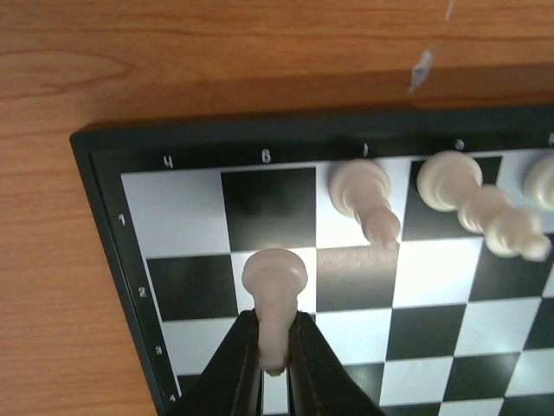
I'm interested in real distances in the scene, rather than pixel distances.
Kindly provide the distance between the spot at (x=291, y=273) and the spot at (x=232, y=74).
about 0.069 metres
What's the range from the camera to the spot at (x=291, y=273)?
about 0.096 metres
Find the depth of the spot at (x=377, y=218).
about 0.087 metres
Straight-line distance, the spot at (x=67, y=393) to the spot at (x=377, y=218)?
about 0.190 metres
